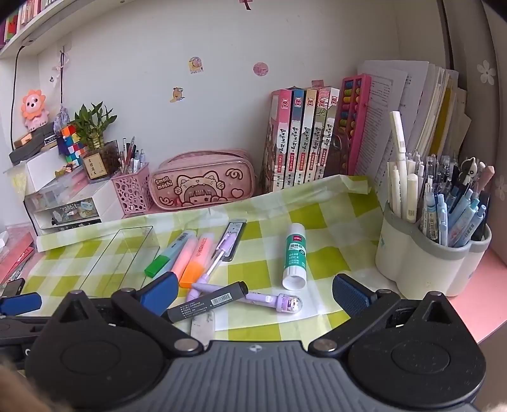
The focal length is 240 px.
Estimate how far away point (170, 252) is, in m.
0.351
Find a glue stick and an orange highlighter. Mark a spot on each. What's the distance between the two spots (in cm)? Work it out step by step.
Glue stick: pixel (294, 273), depth ≈ 27.0 cm
Orange highlighter: pixel (196, 266), depth ≈ 31.9 cm
Difference across the image ≈ 12.9 cm
Depth difference = 31.9 - 27.0 = 4.9 cm
Distance = √(difference across the image² + depth difference²) = √(12.9² + 4.9²) = 13.8 cm
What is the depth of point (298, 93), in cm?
31.9
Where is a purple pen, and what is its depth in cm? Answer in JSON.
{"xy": [285, 304], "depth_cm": 24.6}
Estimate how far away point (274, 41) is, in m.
0.398
